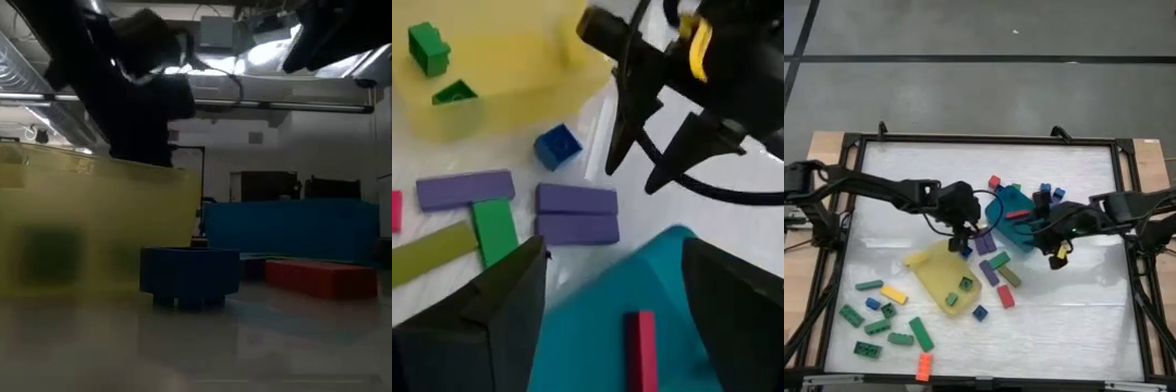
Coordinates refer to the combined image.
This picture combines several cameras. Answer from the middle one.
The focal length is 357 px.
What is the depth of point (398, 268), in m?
0.247
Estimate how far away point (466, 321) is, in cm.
5.9
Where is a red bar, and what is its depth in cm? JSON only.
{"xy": [639, 348], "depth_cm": 28.5}
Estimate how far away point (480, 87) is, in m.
0.333
